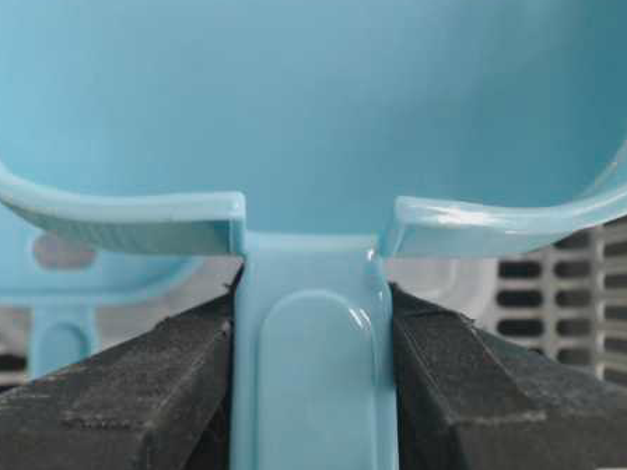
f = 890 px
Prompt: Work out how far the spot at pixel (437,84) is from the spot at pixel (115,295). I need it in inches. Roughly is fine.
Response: 8 inches

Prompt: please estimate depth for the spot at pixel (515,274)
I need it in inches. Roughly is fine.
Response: 17 inches

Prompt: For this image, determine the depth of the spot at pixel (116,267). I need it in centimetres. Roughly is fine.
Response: 34 centimetres

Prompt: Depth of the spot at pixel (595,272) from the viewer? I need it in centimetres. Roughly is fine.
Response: 41 centimetres

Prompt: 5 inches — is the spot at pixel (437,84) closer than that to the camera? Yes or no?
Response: No

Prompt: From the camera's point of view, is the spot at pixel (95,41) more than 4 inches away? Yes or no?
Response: Yes

